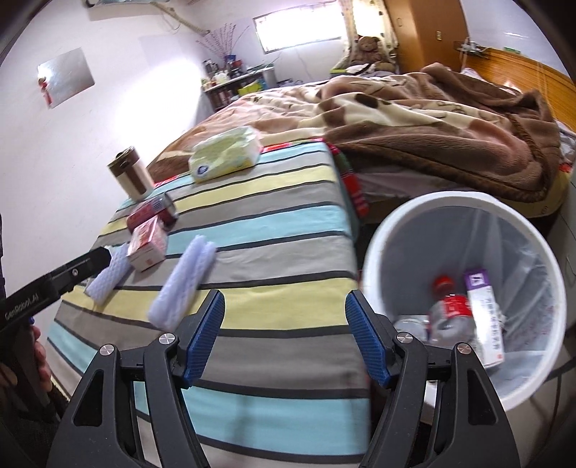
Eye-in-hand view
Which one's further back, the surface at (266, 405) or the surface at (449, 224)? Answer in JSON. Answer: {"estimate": "surface at (449, 224)"}
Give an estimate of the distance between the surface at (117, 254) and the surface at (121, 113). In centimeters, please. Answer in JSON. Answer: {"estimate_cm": 150.6}
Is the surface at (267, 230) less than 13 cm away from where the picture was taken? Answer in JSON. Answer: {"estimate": false}
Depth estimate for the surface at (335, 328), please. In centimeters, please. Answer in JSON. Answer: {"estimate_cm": 15.7}
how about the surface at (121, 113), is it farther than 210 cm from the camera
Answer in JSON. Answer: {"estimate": false}
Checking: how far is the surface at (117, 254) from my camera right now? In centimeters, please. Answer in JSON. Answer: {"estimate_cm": 27.2}
